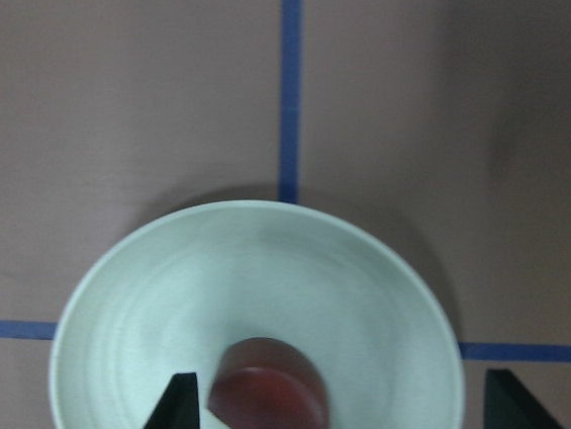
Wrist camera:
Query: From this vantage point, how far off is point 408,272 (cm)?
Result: 21.4 cm
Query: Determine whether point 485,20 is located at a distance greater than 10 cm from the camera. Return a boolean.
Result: True
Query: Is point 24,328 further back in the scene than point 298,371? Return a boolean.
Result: True
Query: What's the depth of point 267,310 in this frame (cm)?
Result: 24.0 cm
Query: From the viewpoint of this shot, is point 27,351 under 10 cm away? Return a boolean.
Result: False
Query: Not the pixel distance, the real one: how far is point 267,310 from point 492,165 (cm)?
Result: 13.5 cm
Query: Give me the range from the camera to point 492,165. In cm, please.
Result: 22.8 cm
